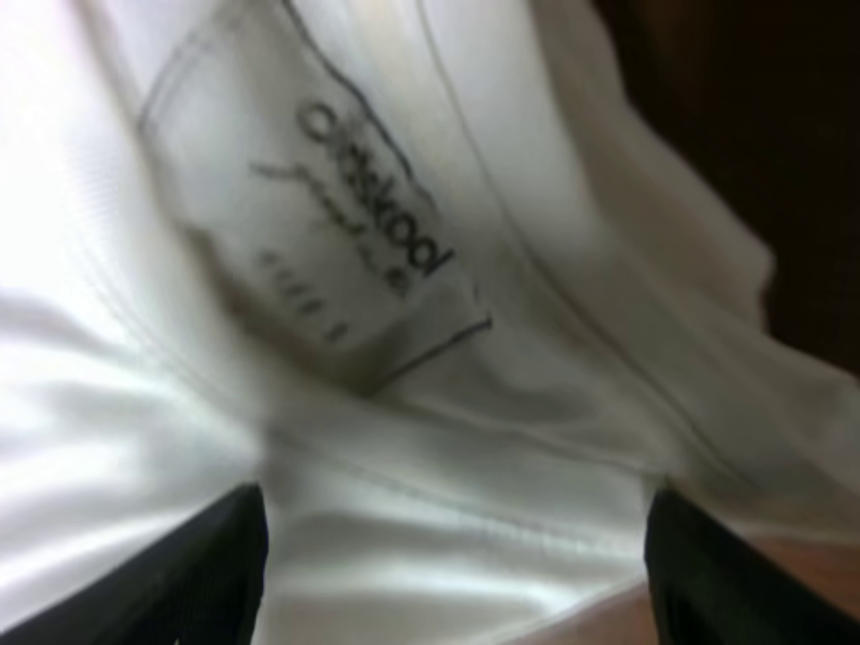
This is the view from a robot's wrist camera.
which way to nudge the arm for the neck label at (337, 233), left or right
Left.
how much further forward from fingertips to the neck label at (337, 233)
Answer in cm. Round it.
3 centimetres.
